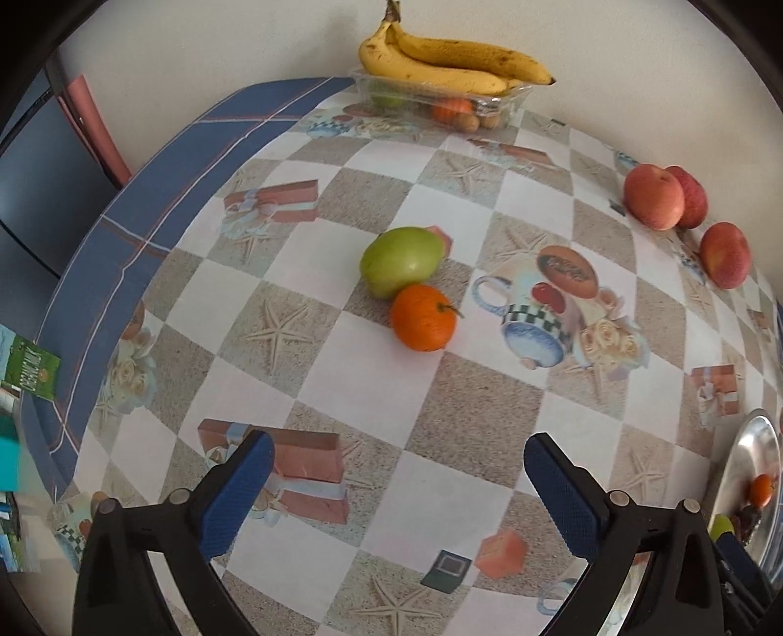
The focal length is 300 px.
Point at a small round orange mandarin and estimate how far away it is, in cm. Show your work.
Position in the image: (424, 317)
Edge pixels: (393, 299), (452, 337)
Span in the image = √((452 − 393)² + (337 − 299)²) = 70 px
True span ≈ 3.6 cm
Distance = focal length × true span / span in the image = 300 × 3.6 / 70 = 15.4 cm
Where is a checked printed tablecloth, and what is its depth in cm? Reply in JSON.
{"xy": [342, 391], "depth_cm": 16.1}
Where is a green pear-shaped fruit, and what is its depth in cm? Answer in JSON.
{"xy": [402, 261], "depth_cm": 15.2}
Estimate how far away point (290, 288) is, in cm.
18.4
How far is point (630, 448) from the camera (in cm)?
14.4
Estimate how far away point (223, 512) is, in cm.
6.4
